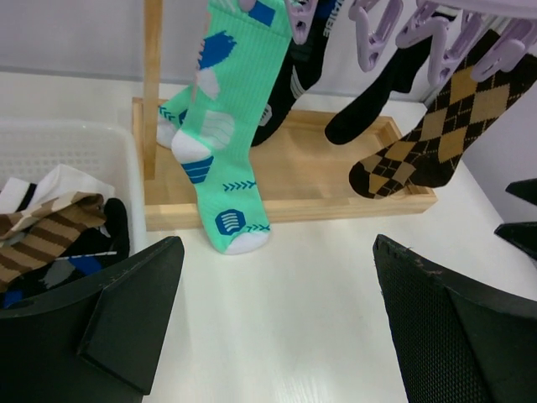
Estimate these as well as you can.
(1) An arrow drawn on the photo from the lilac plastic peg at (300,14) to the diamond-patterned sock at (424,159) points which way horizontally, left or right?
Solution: right
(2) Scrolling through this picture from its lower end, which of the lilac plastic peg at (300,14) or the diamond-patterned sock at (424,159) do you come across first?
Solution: the diamond-patterned sock
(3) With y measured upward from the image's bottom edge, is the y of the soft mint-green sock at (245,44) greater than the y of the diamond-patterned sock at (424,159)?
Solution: yes
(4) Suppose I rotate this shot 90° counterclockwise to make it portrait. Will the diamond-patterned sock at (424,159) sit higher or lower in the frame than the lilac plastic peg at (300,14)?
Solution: higher
